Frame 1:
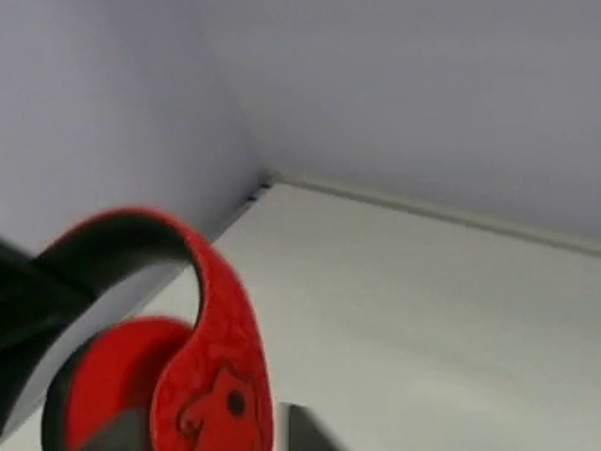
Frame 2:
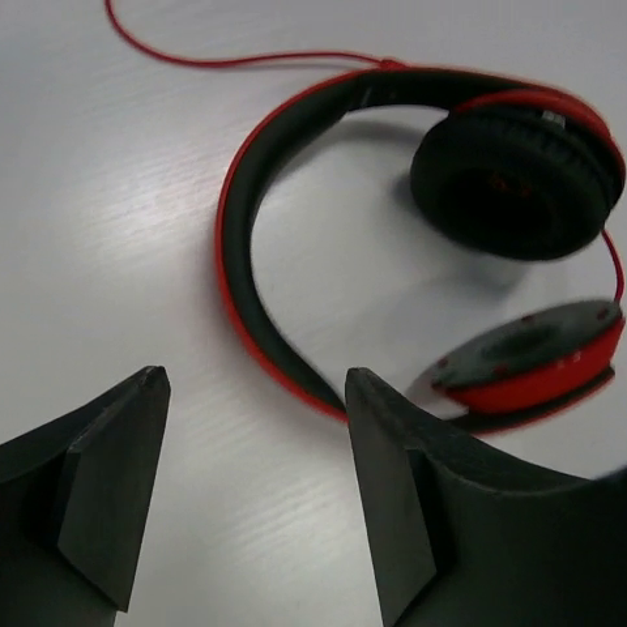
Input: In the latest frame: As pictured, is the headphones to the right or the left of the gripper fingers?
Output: right
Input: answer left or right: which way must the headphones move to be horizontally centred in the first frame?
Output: right
